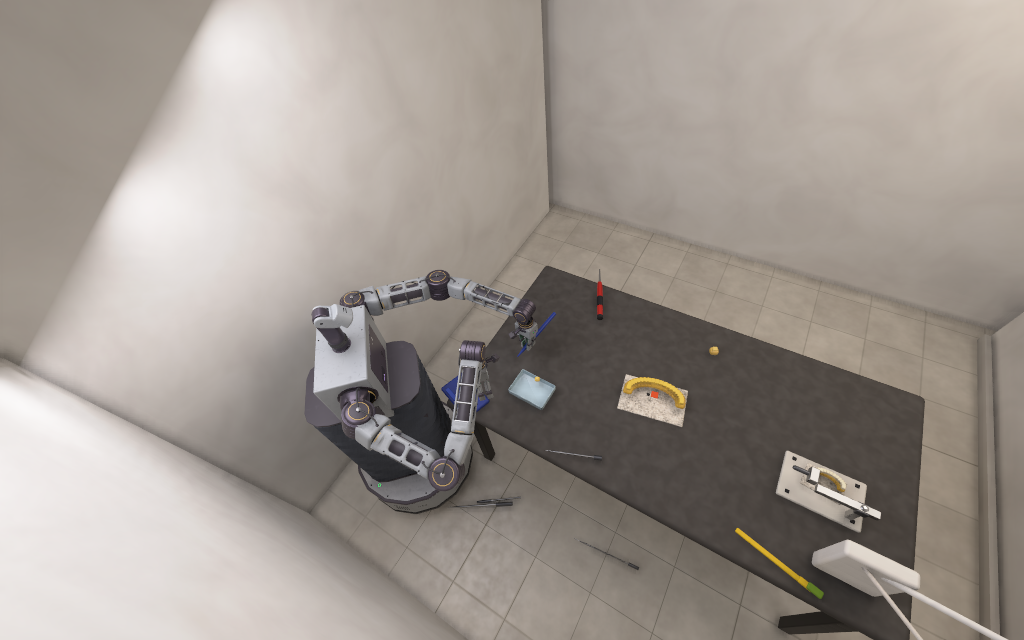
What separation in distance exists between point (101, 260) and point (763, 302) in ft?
11.016

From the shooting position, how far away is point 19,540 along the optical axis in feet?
1.468

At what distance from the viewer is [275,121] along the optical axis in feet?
4.791

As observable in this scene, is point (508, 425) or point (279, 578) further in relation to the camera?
point (508, 425)

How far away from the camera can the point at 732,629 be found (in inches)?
74.57

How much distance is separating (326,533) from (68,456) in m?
1.572

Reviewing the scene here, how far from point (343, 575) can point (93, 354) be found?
3.334 feet

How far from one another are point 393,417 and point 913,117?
2.848 meters

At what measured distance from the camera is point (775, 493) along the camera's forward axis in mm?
1524

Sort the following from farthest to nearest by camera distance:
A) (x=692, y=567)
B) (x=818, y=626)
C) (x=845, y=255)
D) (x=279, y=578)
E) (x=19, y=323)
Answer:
(x=845, y=255)
(x=692, y=567)
(x=818, y=626)
(x=19, y=323)
(x=279, y=578)

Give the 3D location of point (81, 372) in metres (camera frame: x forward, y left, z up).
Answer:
(1.245, 1.255, -0.153)

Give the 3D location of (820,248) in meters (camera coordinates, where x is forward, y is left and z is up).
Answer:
(2.828, -2.042, 0.473)

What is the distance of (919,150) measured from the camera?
7.178ft

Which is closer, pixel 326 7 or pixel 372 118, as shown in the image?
pixel 326 7

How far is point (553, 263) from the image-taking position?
3355mm

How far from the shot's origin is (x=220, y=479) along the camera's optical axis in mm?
1546

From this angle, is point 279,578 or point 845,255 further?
point 845,255

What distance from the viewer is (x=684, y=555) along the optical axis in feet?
6.830

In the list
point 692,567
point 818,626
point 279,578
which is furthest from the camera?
point 692,567

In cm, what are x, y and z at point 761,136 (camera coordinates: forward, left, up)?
(252.4, -147.4, 108.4)

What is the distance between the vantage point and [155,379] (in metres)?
1.429

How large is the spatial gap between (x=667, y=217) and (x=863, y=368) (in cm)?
158.4

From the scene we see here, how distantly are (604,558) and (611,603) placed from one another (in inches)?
7.31
